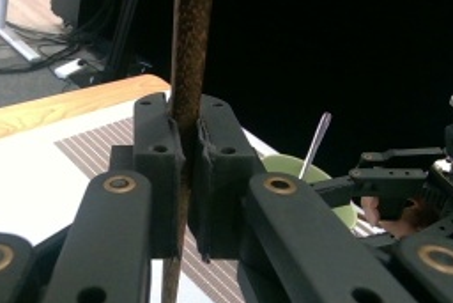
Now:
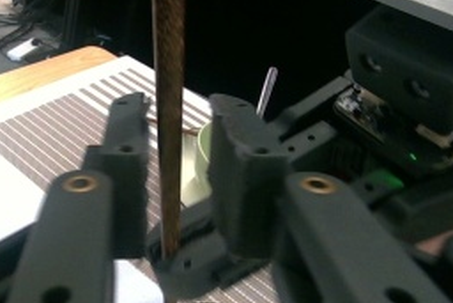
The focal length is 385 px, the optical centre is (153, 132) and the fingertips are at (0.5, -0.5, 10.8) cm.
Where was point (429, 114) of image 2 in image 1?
out of view
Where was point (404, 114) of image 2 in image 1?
out of view
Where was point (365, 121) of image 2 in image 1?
[449, 178]
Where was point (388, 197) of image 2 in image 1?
out of view
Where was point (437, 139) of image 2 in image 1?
out of view
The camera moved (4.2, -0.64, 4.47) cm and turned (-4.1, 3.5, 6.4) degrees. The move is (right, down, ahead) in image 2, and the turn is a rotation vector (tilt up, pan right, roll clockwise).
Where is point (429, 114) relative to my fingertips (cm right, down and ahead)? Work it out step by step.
In image 1: out of view, so can't triangulate
Estimated depth ≈ 13.0 cm
Right of the camera = (x - centre x) × depth / focal length = (429 - 153) × 13.0 / 385 = 9.3 cm
Down from the camera = (y - centre y) × depth / focal length = (114 - 132) × 13.0 / 385 = -0.6 cm
Offset = (right, down, depth) - fingertips = (9.3, -0.6, 13.0) - (0.5, -0.5, 10.8) = (8.8, -0.1, 2.2) cm
Between the fingers? no
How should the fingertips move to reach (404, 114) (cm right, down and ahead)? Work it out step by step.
In image 1: out of view, so can't triangulate
Estimated depth ≈ 14.4 cm
Right of the camera = (x - centre x) × depth / focal length = (404 - 153) × 14.4 / 385 = 9.4 cm
Down from the camera = (y - centre y) × depth / focal length = (114 - 132) × 14.4 / 385 = -0.7 cm
Offset = (right, down, depth) - fingertips = (9.4, -0.7, 14.4) - (0.5, -0.5, 10.8) = (8.9, -0.2, 3.6) cm
Between the fingers? no
